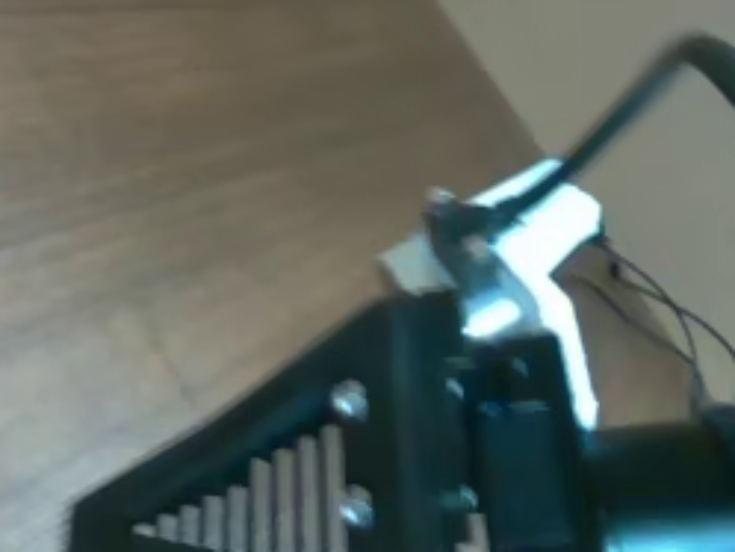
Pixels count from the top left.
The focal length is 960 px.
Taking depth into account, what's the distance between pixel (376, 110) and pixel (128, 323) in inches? Around 11.5 inches
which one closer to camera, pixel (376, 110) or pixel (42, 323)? Pixel (42, 323)
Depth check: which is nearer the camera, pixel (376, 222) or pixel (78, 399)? Pixel (78, 399)
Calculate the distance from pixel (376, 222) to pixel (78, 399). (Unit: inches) Around 10.1 inches
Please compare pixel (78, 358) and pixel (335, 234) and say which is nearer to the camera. Pixel (78, 358)
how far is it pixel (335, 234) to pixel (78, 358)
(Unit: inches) Around 8.0 inches
